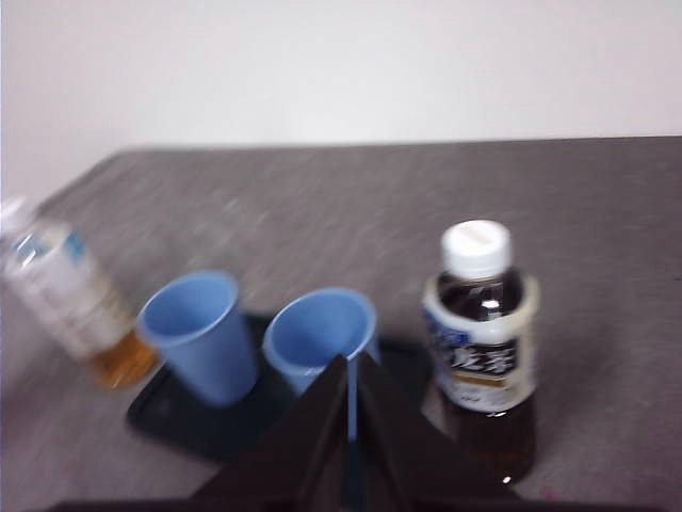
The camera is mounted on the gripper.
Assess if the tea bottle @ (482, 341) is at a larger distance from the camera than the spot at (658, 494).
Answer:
No
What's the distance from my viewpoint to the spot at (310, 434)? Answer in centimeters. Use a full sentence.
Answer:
The camera is separated from the spot at (310, 434) by 8.3 centimeters.
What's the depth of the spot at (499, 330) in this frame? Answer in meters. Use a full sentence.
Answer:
The spot at (499, 330) lies at roughly 0.238 meters from the camera.
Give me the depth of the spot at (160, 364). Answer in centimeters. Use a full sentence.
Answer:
In camera coordinates, the spot at (160, 364) has a depth of 50.9 centimeters.
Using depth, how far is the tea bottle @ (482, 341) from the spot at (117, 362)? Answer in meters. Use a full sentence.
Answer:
The direct distance between the tea bottle @ (482, 341) and the spot at (117, 362) works out to 0.381 meters.
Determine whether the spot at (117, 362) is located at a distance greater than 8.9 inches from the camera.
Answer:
Yes
